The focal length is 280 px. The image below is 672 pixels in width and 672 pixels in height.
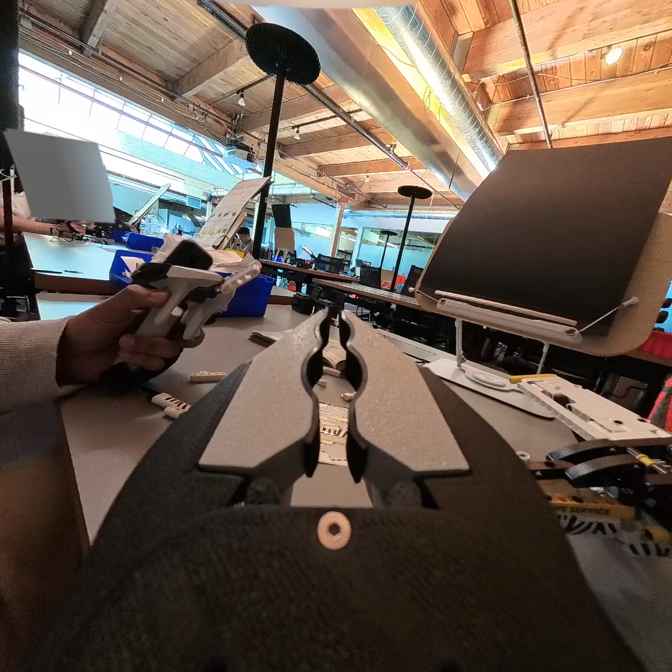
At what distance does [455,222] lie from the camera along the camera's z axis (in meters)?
0.580

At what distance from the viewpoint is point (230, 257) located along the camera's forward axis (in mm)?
677

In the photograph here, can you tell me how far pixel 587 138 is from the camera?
413.8cm

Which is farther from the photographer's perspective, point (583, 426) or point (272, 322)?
point (272, 322)

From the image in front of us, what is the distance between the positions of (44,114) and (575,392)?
23.846 feet

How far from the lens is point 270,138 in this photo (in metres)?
1.634

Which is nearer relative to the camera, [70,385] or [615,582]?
[615,582]

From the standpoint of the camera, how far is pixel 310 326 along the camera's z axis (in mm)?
116

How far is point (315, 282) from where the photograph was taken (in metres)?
2.653

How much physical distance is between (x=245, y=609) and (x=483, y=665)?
0.109 feet

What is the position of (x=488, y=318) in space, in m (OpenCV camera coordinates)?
(0.254, -0.030, 0.471)

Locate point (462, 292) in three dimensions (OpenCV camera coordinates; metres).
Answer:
(0.230, -0.079, 0.512)

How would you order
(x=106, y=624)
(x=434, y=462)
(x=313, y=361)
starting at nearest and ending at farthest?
(x=106, y=624) → (x=434, y=462) → (x=313, y=361)

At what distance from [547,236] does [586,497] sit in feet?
1.510

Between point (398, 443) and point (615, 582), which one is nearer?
point (398, 443)

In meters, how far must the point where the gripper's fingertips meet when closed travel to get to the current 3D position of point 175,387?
0.252

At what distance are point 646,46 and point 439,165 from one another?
6.725ft

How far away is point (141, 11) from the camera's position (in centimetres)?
348.5

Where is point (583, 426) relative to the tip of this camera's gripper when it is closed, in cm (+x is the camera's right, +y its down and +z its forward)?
(18.5, 8.2, 5.8)

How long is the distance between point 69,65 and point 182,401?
6.690 meters

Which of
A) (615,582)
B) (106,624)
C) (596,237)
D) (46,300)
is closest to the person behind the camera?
(106,624)

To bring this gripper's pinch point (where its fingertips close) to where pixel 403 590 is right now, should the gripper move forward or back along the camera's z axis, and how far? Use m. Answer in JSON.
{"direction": "back", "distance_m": 0.109}

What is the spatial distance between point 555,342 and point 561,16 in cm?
385.5

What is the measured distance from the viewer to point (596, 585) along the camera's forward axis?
18.2cm

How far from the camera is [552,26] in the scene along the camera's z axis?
2.520 metres

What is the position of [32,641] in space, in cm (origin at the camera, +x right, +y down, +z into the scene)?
(-13.2, 13.3, 12.3)

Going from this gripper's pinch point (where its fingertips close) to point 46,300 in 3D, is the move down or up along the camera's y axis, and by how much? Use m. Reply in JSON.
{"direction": "up", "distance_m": 0.049}
